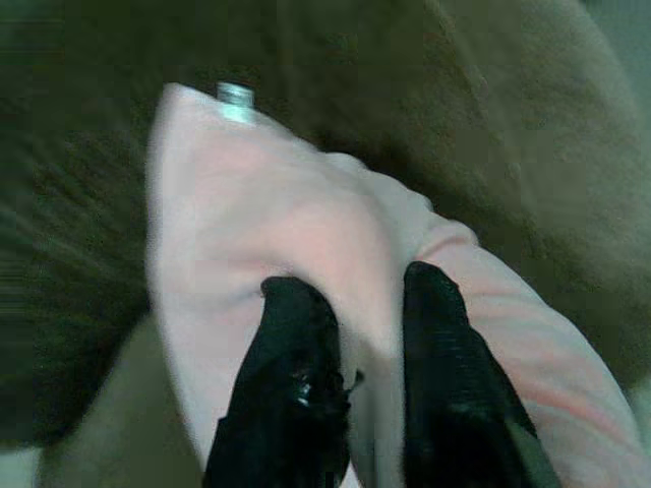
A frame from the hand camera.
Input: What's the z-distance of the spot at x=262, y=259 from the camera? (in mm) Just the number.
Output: 98
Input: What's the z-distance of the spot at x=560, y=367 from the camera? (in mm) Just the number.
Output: 103
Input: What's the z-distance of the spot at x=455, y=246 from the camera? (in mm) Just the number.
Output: 139
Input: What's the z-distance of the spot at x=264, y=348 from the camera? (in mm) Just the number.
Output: 67
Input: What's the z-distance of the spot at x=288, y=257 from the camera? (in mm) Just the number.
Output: 86
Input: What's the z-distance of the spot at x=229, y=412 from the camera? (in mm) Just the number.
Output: 64
